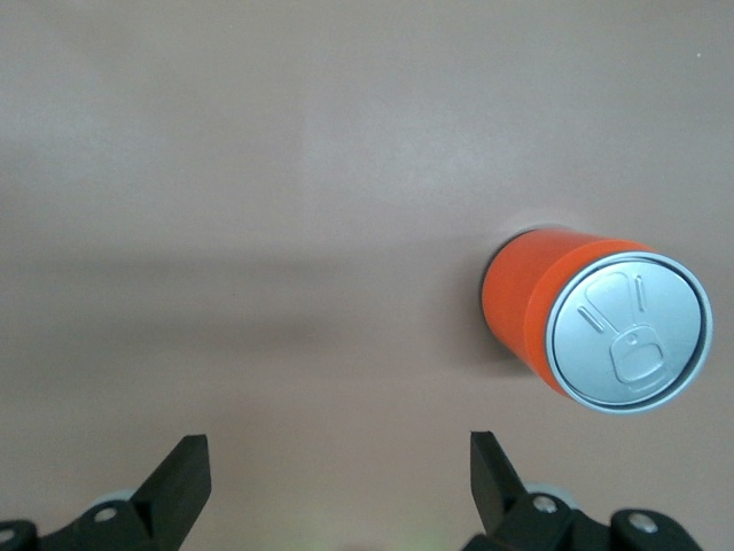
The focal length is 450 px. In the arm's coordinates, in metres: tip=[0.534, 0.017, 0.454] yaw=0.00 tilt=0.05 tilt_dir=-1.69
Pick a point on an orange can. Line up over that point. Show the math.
Orange can: pixel (608, 318)
Where the gripper would land: (360, 267)
Error right in the image ≈ 0.242 m
Error up in the image ≈ -0.026 m
Image right, in the arm's axes = (cos(yaw), sin(yaw)) = (cos(0.00), sin(0.00)) = (1.000, 0.000)
Image up, in the arm's axes = (-sin(yaw), cos(yaw)) = (0.000, 1.000)
Move = error right × image right + error up × image up = 0.242 × (1.000, 0.000) + (-0.026) × (0.000, 1.000) = (0.242, -0.026) m
Goal = tip + move = (0.534, 0.017) + (0.242, -0.026) = (0.776, -0.009) m
Length of the move = √(0.242² + (-0.026)²) = 0.243 m
Lined up to begin with (within 0.02 m)? 0.243 ≥ 0.02, so no
